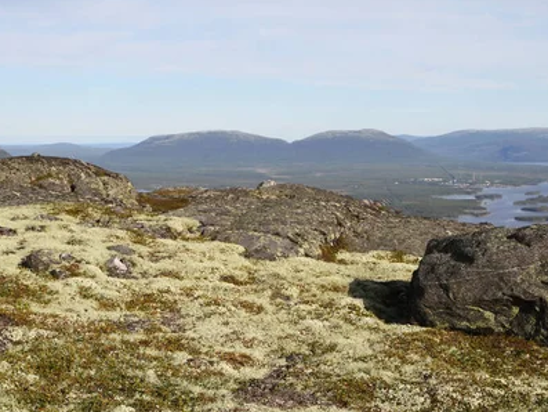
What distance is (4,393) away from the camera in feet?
57.7

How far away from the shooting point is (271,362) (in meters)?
22.8

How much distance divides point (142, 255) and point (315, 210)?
61.6 ft

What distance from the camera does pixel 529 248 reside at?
2802 cm

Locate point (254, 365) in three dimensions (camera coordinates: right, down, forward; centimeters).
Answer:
(-76, 629, 2233)

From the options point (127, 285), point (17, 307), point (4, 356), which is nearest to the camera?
point (4, 356)

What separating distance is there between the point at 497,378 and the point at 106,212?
119 ft

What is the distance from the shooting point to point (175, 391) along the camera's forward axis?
18965 mm

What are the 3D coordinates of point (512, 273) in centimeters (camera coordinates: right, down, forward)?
(1144, 321, 2699)

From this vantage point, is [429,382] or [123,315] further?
[123,315]

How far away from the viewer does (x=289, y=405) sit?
18677mm

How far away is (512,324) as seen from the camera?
26.7m

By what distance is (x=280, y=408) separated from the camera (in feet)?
60.3

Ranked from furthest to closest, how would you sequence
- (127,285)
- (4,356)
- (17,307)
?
(127,285), (17,307), (4,356)

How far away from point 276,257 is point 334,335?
14.0 m

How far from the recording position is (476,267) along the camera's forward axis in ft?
91.1

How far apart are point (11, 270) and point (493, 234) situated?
25.7 m

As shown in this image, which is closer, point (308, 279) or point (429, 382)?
point (429, 382)

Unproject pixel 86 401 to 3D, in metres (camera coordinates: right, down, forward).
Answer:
(-5.81, 6.05, 17.58)

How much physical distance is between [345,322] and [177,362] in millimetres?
9720

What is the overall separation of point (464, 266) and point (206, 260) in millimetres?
16728

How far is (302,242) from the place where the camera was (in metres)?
42.8

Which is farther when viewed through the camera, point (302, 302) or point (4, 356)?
point (302, 302)
